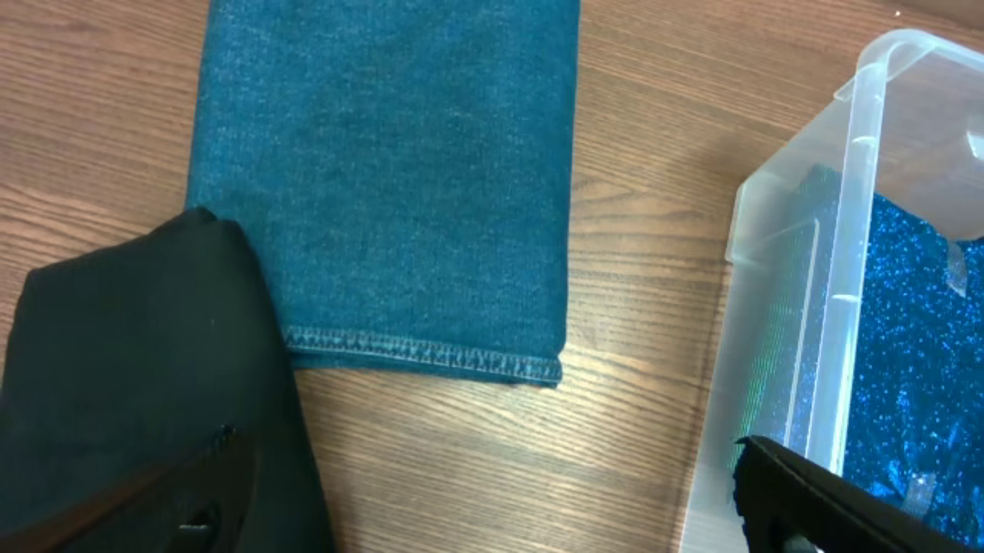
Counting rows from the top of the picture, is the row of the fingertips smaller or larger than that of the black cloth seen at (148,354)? larger
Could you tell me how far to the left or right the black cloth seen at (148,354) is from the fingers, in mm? left by 161
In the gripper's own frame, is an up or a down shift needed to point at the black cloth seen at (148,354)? down
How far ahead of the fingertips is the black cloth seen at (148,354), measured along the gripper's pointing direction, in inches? 4.8
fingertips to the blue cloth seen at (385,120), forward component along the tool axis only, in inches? 9.0
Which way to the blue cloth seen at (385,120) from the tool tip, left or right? left
